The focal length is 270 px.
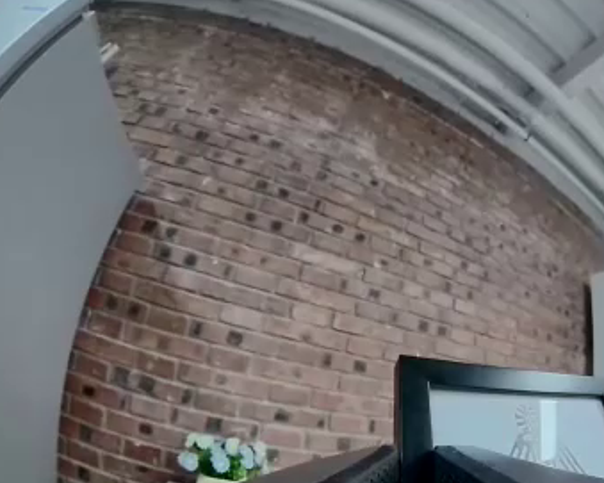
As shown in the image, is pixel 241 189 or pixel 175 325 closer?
pixel 175 325

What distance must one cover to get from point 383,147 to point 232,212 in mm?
624

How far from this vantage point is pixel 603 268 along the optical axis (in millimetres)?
1087

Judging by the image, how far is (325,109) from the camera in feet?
3.596

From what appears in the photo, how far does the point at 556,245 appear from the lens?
1.057m

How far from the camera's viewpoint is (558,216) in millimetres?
1157

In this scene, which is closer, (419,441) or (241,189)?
(419,441)

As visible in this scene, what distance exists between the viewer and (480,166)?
3.761 feet

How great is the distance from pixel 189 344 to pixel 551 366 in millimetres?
1428

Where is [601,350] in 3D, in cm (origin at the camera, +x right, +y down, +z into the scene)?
(145.1, 46.4, 71.0)

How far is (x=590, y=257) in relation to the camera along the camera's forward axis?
1.092 m

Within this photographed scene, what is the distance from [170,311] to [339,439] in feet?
1.903

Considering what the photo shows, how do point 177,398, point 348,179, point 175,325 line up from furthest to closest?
1. point 348,179
2. point 175,325
3. point 177,398

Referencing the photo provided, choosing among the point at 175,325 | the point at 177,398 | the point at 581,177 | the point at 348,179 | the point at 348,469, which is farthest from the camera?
the point at 581,177

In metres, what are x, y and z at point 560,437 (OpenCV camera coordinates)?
(0.121, 0.093, 0.067)

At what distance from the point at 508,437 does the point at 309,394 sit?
68.8 cm

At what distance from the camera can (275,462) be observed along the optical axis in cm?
59.2

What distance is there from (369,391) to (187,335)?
1.733 ft

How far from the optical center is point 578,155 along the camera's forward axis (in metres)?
0.998

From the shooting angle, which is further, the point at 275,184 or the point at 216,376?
the point at 275,184

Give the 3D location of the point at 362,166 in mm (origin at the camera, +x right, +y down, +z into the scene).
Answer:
(209, -281, 1007)

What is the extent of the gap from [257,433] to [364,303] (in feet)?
1.579

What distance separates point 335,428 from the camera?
64.0 cm
